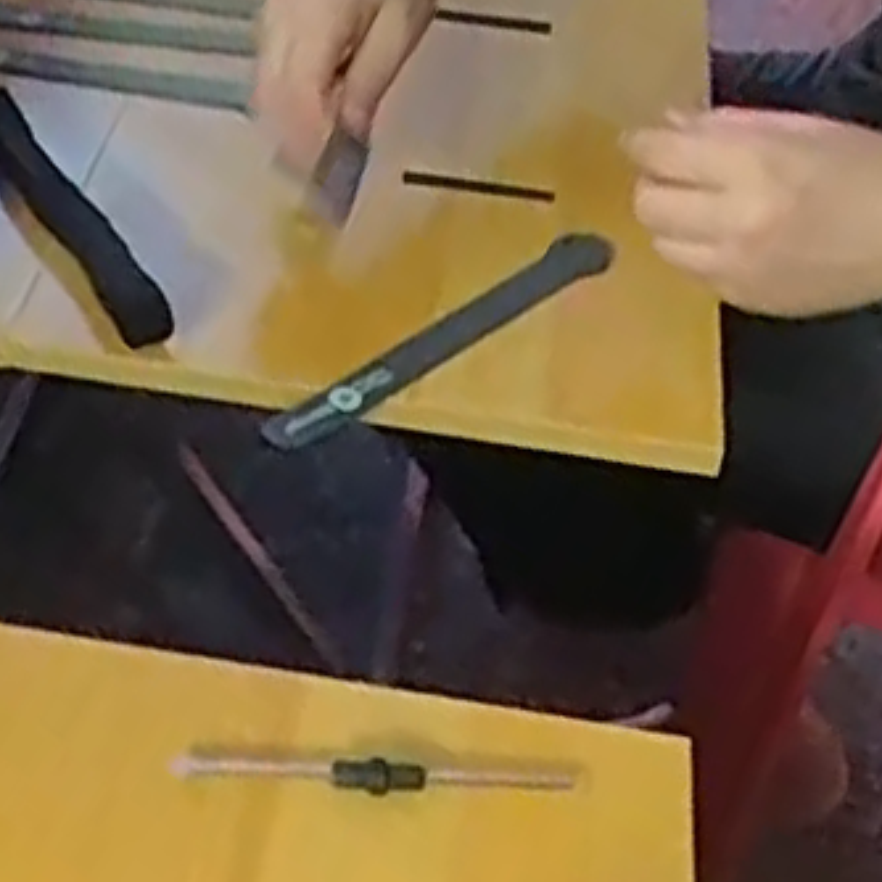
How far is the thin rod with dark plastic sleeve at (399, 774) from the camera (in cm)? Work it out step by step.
Opposite edges: (172, 771), (577, 781)
True span ≈ 11.6 cm
Span in pixels = √((577 - 172)² + (781 - 771)²) = 405 px
Focal length ≈ 1520 px
Depth = focal length × true span / span in pixels = 1520 × 11.6 / 405 = 43.5 cm
